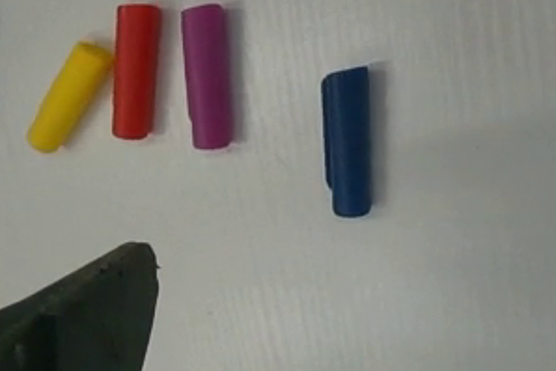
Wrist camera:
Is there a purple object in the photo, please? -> Yes, there is.
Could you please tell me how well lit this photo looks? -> The lighting is rather dim, with soft shadows on the pale surface.
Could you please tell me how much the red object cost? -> Sorry, the photo can't show its price.
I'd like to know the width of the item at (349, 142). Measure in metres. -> Around 0.014 m.
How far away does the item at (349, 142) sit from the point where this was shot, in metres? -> Around 0.200 m.
